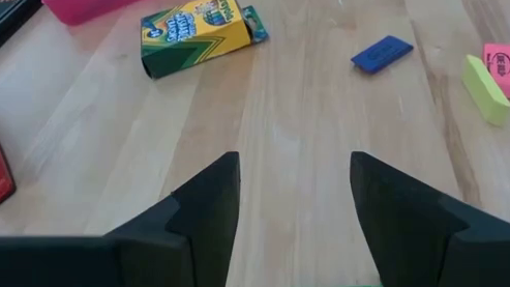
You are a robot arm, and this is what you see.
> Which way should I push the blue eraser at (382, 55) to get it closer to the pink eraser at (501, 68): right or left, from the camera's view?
right
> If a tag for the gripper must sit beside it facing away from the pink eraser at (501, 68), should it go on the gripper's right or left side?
left
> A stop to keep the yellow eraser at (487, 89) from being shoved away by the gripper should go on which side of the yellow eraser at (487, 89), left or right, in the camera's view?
right
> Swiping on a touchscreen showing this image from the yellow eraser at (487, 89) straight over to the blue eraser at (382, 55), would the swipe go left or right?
left
